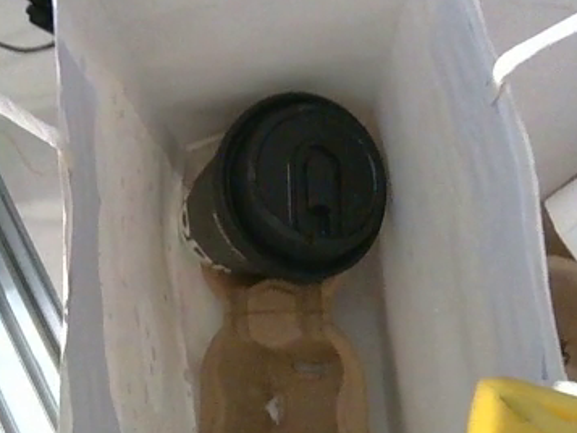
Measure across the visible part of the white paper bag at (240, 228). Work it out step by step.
True size ≈ 12.2 cm
Edges: (70, 229), (539, 228)
Apparent size = √((539 - 70)² + (229 - 228)²) = 469 px
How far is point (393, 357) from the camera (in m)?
0.343
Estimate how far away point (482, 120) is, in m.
0.178
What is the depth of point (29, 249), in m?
0.437
